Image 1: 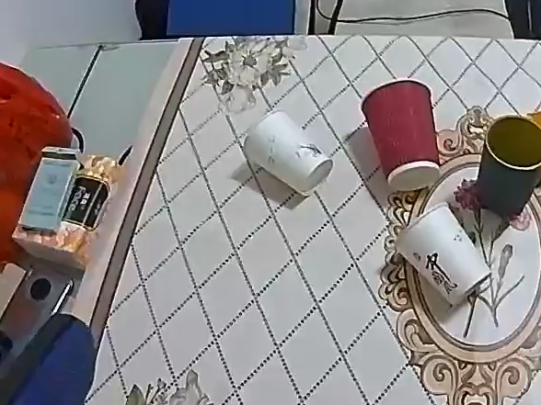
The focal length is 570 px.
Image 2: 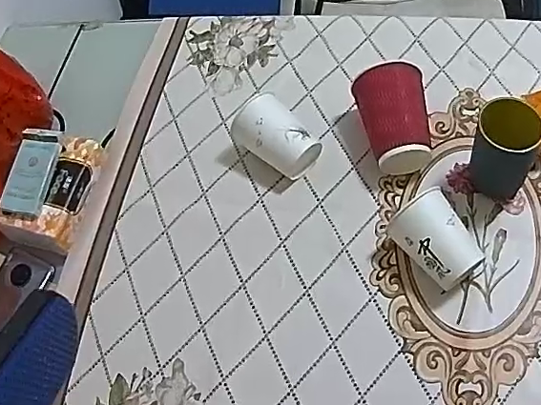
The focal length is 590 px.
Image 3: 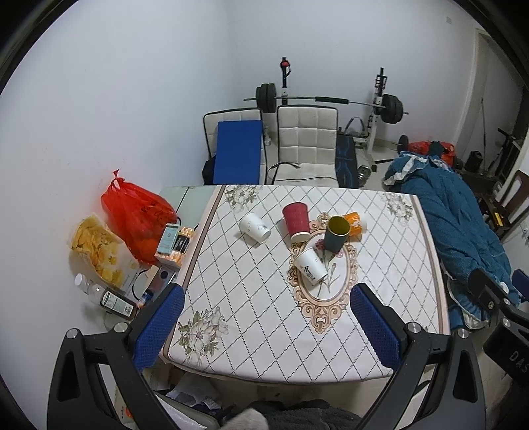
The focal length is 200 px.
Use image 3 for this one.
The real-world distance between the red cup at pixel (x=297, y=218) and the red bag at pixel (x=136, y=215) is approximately 52.3 cm.
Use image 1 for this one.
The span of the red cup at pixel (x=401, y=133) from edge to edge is 7.3 cm.
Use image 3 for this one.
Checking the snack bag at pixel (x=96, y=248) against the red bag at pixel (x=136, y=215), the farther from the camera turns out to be the red bag.
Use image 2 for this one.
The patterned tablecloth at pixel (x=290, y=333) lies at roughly 55.3 cm from the camera.
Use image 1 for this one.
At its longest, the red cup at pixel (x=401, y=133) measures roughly 12.6 cm.
